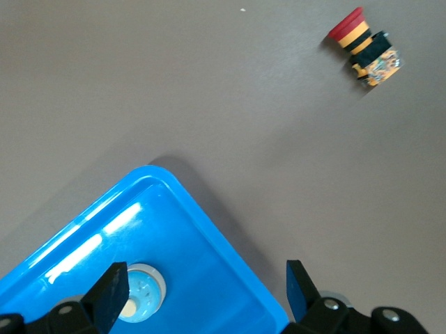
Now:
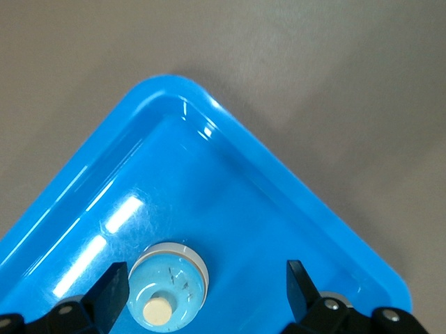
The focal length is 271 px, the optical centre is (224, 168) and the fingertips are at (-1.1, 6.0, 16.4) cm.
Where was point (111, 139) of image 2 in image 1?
[114, 198]
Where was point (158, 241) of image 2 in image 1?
[136, 261]
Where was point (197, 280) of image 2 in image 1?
[156, 292]
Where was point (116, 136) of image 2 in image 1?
[117, 197]
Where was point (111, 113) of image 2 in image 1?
[116, 183]
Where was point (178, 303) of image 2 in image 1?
[141, 305]
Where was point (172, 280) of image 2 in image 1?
[139, 289]
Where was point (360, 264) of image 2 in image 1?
[258, 297]
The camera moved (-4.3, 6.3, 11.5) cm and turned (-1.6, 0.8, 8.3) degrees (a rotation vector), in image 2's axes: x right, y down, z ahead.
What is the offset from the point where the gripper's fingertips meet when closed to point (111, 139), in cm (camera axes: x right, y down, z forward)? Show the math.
Same point in image 1: (114, 198)
Lens distortion: small
Corrected for the turn = (114, 198) rotated by (1.6, -0.8, -8.3) degrees = (115, 206)
Disparity in y = 206 - 139 = 67 px
Pixels from centre = 206 - 168 = 38 px
Depth = (focal length · move down - pixels from centre · move ahead) / disparity = (271 · 6.3 - 38 · 11.5) / 67 = (1707.3 - 437) / 67 = 1270.3 / 67 = 19.0 cm
Right of the camera = (x - centre x) · depth / focal length = (111 - 224) · 19.0 / 271 = -7.9 cm
Down from the camera = (y - centre y) · depth / focal length = (139 - 168) · 19.0 / 271 = -2.0 cm
Offset = (right, down, depth) - fingertips = (-7.9, -2.0, 19.0) - (-1.1, 6.0, 16.4) = (-6.8, -8.0, 2.6) cm
Between the fingers? no
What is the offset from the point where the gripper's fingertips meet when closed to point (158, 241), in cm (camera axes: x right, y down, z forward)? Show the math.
Same point in image 1: (136, 261)
Lens distortion: small, but the parallax is too slight for a reliable depth
Depth by eye ≈ 22.6 cm
Right of the camera = (x - centre x) · depth / focal length = (158 - 224) · 22.6 / 271 = -5.5 cm
Down from the camera = (y - centre y) · depth / focal length = (241 - 168) · 22.6 / 271 = 6.1 cm
Offset = (right, down, depth) - fingertips = (-5.5, 6.1, 22.6) - (-1.1, 6.0, 16.4) = (-4.4, 0.1, 6.2) cm
Between the fingers? no
